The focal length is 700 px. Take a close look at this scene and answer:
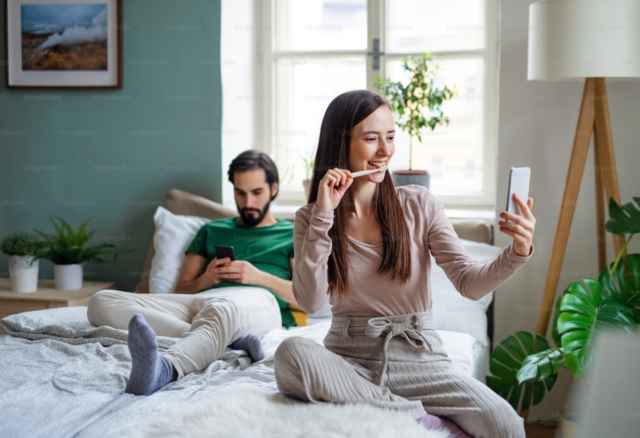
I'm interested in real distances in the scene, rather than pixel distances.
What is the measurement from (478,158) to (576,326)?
132 cm

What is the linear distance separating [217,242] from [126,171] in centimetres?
87

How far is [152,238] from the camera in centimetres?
346

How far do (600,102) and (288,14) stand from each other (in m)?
1.66

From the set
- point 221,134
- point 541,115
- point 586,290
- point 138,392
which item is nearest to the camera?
point 138,392

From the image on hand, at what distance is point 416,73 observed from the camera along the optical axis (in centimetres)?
297

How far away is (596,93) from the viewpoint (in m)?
2.55

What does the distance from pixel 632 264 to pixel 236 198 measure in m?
1.52

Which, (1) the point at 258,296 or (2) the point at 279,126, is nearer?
(1) the point at 258,296

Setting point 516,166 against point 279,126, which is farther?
point 279,126

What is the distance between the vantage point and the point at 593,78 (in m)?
2.56

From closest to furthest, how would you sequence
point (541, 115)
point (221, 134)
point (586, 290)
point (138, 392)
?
point (138, 392) → point (586, 290) → point (541, 115) → point (221, 134)

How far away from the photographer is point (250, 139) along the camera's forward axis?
3550mm

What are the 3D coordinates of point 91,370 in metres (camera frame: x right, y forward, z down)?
(-0.64, 1.95, 0.42)

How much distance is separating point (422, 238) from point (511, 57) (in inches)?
51.6

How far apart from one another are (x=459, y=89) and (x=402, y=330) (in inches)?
73.9

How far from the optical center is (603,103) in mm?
2544

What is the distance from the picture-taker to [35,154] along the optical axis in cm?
354

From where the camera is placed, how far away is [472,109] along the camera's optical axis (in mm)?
3360

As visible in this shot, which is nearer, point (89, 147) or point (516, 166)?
point (516, 166)

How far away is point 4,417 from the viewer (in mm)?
1576

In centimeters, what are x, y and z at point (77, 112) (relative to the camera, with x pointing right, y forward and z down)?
(-121, 348, -53)

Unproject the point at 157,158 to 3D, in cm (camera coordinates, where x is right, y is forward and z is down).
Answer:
(-80, 343, -30)
